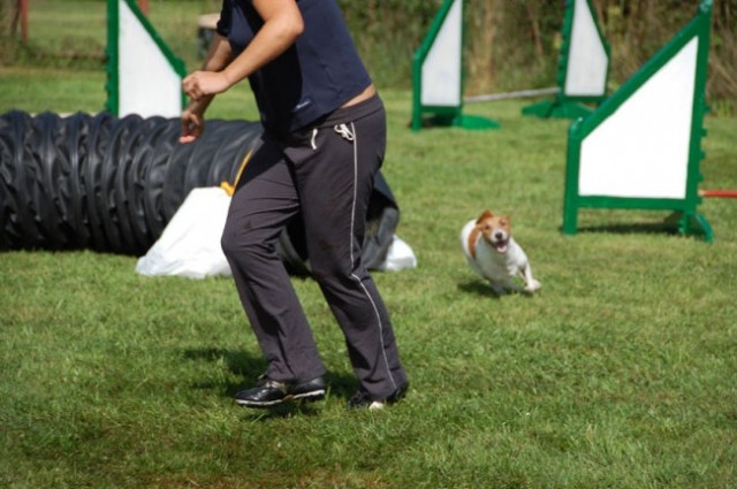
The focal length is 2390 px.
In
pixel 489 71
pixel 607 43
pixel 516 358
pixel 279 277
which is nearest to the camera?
pixel 279 277

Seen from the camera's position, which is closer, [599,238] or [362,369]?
[362,369]

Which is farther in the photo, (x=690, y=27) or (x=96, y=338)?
(x=690, y=27)

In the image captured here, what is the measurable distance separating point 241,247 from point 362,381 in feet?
2.45

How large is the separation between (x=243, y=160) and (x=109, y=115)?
1628 mm

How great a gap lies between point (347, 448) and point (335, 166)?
884mm

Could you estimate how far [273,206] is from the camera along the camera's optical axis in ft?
25.2

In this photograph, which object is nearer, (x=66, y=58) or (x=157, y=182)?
(x=157, y=182)

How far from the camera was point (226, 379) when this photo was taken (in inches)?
351

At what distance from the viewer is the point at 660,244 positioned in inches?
578

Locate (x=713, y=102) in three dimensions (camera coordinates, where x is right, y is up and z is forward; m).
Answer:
(4.23, 1.74, 29.30)

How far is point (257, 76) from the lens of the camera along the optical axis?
7503 mm

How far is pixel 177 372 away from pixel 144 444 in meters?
1.58

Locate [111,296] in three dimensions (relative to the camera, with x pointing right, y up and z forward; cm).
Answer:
(-126, -25, 1166)

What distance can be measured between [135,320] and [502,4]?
2318 cm

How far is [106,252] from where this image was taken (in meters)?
14.0

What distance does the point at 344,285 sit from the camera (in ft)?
25.5

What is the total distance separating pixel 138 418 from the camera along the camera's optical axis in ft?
26.2

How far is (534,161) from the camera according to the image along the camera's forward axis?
71.8ft

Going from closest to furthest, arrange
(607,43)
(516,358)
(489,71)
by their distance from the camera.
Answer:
(516,358) → (607,43) → (489,71)

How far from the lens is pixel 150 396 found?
8.45 meters

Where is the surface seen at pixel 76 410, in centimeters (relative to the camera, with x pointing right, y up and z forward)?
(-99, -56, 812)

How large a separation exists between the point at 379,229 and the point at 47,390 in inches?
176
